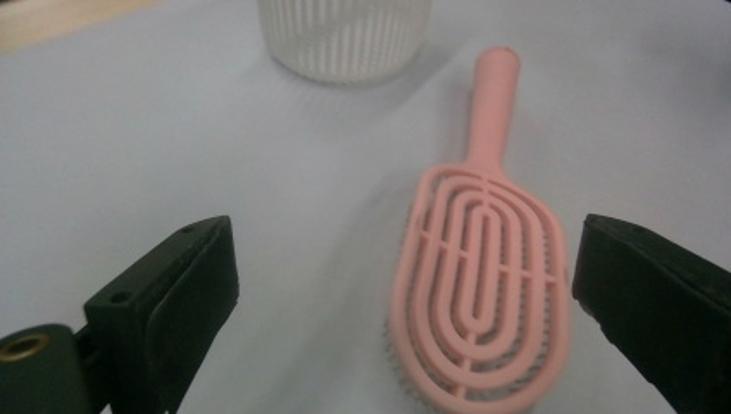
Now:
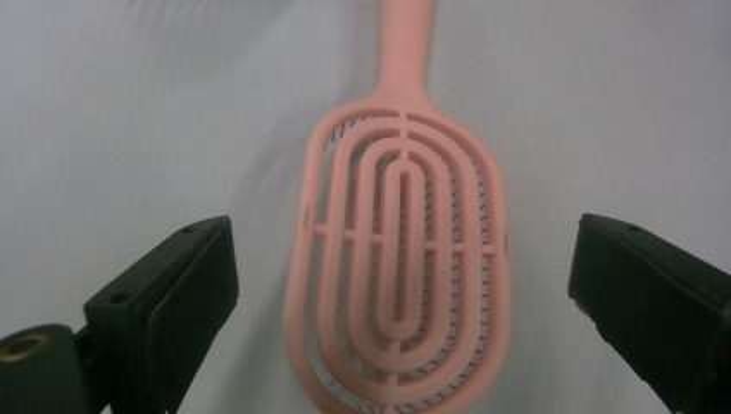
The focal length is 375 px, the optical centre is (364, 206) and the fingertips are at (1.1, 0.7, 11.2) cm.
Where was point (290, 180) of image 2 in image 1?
[389, 218]
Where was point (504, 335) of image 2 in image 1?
[562, 345]
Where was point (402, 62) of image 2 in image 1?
[486, 146]
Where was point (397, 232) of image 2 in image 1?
[479, 251]
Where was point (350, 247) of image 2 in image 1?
[444, 254]
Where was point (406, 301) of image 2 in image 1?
[482, 303]
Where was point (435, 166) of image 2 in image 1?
[509, 215]
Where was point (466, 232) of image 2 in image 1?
[533, 263]
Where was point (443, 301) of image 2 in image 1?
[512, 310]
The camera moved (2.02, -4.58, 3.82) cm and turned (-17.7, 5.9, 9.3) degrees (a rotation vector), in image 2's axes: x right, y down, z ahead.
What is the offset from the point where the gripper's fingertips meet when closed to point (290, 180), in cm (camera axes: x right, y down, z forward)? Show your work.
In image 1: (389, 218)
Lens distortion: small
Corrected for the turn = (389, 218) rotated by (17.7, -5.9, -9.3) degrees = (342, 99)
Shift in y = 99 - 180 = -81 px
Pixels from centre = 99 - 206 = -107 px
Depth = (focal length * move down - pixels from centre * move ahead) / shift = (375 * (-4.58) - (-107) * 3.82) / (-81) = (-1717.5 - (-408.74)) / (-81) = -1308.76 / (-81) = 16.2 cm
Right of the camera = (x - centre x) * depth / focal length = (290 - 364) * 16.2 / 375 = -3.2 cm
Down from the camera = (y - centre y) * depth / focal length = (180 - 206) * 16.2 / 375 = -1.1 cm
Offset = (right, down, depth) - fingertips = (-3.2, -1.1, 16.2) - (1.1, 0.7, 11.2) = (-4.3, -1.8, 5.0) cm
Would the fingertips close on that exact spot? no
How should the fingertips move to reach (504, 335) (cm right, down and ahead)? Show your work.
In image 1: (562, 345)
Lens distortion: small
Corrected for the turn = (562, 345) rotated by (17.7, -5.9, -9.3) degrees = (516, 193)
Shift in y = 193 - 335 = -142 px
Pixels from centre = 193 - 206 = -13 px
Depth = (focal length * move down - pixels from centre * move ahead) / shift = (375 * (-4.58) - (-13) * 3.82) / (-142) = (-1717.5 - (-49.66)) / (-142) = -1667.84 / (-142) = 11.7 cm
Right of the camera = (x - centre x) * depth / focal length = (504 - 364) * 11.7 / 375 = 4.4 cm
Down from the camera = (y - centre y) * depth / focal length = (335 - 206) * 11.7 / 375 = 4.0 cm
Offset = (right, down, depth) - fingertips = (4.4, 4.0, 11.7) - (1.1, 0.7, 11.2) = (3.3, 3.3, 0.5) cm
Would the fingertips close on that exact spot? no
